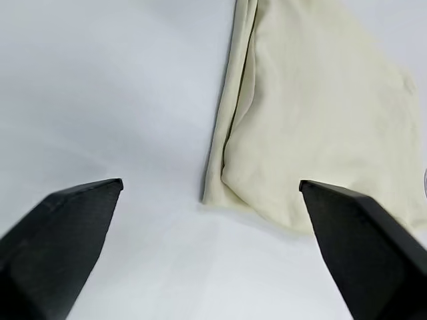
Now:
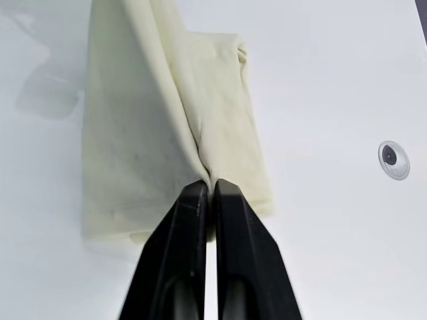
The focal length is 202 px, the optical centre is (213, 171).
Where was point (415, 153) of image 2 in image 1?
out of view
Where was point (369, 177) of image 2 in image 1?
[419, 198]
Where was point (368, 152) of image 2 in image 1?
[420, 176]
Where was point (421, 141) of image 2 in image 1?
out of view
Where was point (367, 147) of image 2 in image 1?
[420, 171]
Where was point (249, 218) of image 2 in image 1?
on the gripper
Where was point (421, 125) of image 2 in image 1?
out of view
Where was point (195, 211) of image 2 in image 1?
on the gripper
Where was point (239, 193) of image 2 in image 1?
on the gripper
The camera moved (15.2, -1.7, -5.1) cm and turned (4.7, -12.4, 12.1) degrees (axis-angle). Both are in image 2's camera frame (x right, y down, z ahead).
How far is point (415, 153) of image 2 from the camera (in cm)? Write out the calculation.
Same point in image 1: out of view, so can't triangulate
Depth by eye: about 30.8 cm
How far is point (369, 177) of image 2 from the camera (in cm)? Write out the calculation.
Same point in image 1: (419, 198)
Lens distortion: small
With the camera's turn undone = (419, 198) rotated by (-4.7, 12.4, -12.1) degrees = (541, 162)
Disparity in x = 541 - 369 = 172 px
Pixels from centre = 541 - 213 = 328 px
Depth = (focal length * move right - pixels from centre * move ahead) / disparity = (202 * 15.2 - 328 * (-5.1)) / 172 = (3070.4 - (-1672.8)) / 172 = 4743.2 / 172 = 27.6 cm
